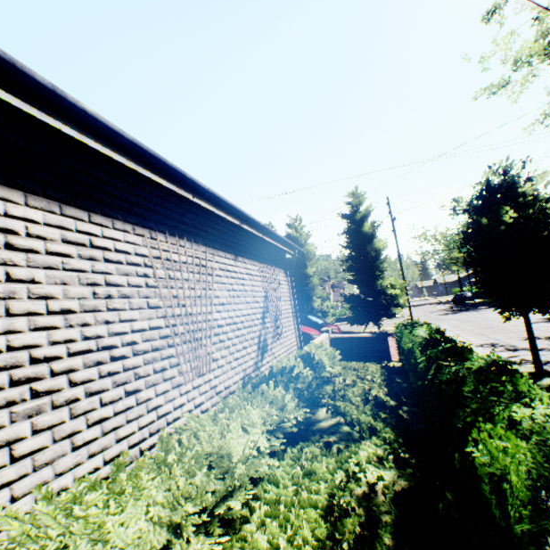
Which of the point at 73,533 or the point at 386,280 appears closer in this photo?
the point at 73,533

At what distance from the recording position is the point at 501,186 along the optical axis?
8.40 metres

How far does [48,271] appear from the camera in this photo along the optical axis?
2.22 metres

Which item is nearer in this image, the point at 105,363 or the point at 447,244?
the point at 105,363

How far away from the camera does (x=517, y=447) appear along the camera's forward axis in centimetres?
222

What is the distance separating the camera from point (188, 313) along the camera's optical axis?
3.74 meters

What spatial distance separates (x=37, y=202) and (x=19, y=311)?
0.86m

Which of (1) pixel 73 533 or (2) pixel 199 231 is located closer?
(1) pixel 73 533

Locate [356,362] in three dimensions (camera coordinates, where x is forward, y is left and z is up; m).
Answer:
(12.08, -3.42, -3.68)

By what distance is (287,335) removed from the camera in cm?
766

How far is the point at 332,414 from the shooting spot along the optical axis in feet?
15.3

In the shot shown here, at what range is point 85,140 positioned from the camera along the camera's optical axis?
2548 mm

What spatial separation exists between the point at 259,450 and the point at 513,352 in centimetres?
1292

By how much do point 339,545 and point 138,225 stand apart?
3.82m

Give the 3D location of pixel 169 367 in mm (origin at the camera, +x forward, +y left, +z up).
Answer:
(3288, 1211, -1066)

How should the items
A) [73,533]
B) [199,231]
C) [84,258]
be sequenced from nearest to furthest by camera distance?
[73,533] < [84,258] < [199,231]

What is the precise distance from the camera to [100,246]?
2.69m

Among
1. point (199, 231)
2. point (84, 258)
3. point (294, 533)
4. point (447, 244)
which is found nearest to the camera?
point (84, 258)

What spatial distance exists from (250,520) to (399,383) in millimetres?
7557

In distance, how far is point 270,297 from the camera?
269 inches

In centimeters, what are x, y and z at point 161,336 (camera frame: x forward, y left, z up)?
(325, 129, -70)

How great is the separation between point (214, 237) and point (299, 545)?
3.98m

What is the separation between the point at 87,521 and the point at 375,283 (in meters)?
22.2
